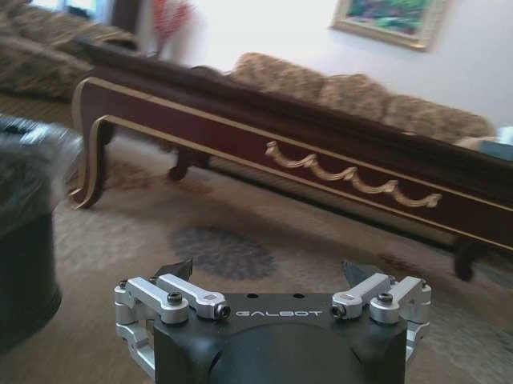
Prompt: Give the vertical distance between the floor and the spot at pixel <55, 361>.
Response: 0.000 meters

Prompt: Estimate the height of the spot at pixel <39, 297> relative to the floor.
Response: 0.139 meters

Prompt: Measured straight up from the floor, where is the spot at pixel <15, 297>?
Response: 0.148 meters

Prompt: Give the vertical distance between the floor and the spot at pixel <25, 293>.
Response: 0.150 meters

